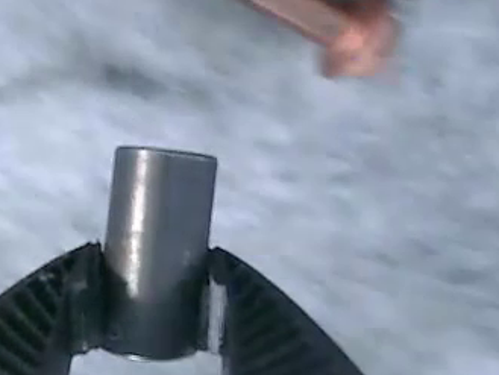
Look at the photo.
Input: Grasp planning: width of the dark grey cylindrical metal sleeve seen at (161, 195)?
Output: 1.8 cm
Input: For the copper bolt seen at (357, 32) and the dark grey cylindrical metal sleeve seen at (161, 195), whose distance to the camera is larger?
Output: The copper bolt
